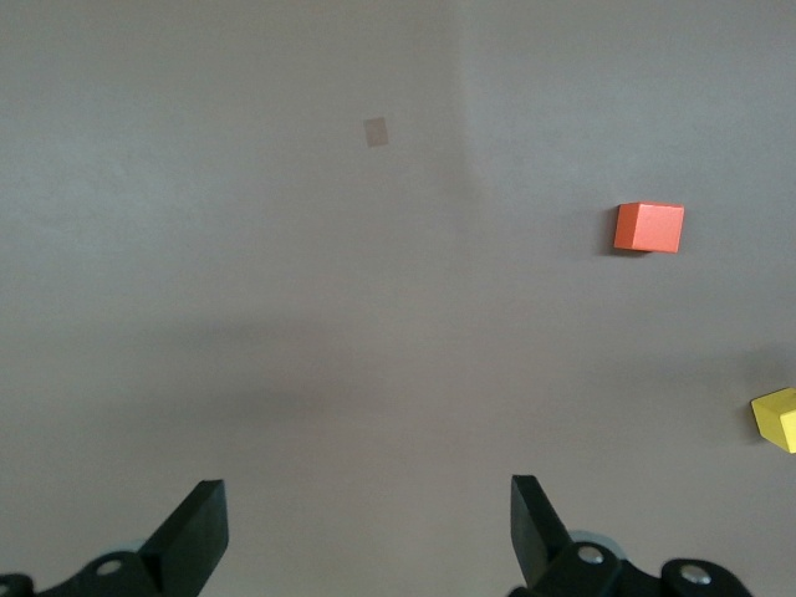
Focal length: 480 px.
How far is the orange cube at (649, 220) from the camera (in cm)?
50.0
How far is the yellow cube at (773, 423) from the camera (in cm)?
54.7
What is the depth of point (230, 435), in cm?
58.6
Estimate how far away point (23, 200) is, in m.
0.550
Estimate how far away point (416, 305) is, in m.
0.560
